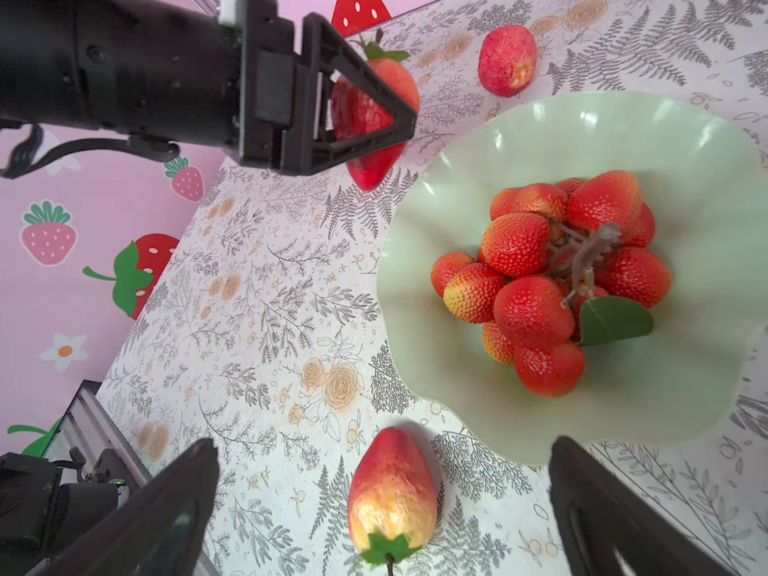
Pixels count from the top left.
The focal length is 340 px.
Should I advise someone starting from the round red fruit at x=506, y=59 to search to the right in the image for the green-capped strawberry at x=390, y=494?
no
Starting from the middle of the photo, should the arm slide left or right to touch the round red fruit at x=506, y=59?
right
Which side of the frame, left or right, is free of the pale green fruit bowl at x=692, y=153?
left
With view-space z negative in front of the camera, would the round red fruit at x=506, y=59 or the reddish pear at x=372, y=122 have a z of greater magnitude? Answer the reddish pear at x=372, y=122 or the round red fruit at x=506, y=59.
the round red fruit
